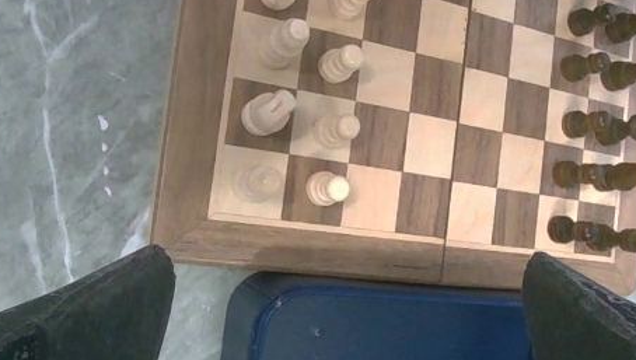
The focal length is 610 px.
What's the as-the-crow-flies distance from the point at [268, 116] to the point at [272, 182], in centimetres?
2.8 cm
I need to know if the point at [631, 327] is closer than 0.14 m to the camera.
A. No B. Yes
B
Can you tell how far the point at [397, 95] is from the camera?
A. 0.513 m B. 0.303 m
B
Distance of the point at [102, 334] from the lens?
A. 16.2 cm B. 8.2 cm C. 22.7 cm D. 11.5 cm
D
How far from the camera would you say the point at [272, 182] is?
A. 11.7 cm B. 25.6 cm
B
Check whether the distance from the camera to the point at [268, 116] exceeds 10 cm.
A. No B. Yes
B
